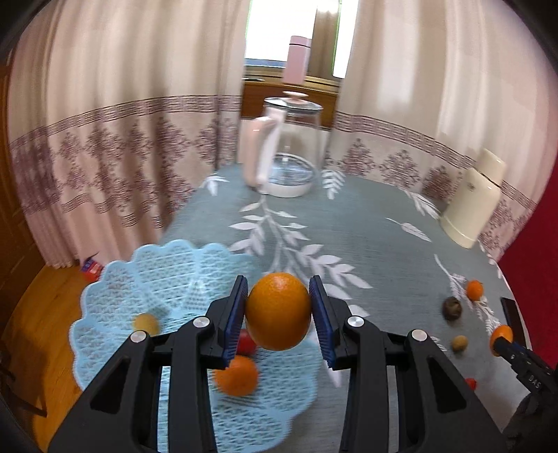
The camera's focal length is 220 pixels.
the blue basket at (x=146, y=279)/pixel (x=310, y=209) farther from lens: Pixel (x=310, y=209)
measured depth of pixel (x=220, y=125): 551 mm
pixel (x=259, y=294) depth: 103 mm
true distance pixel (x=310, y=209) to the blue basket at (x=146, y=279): 308 mm
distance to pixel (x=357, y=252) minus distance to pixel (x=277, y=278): 220 mm
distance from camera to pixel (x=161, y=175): 630 mm
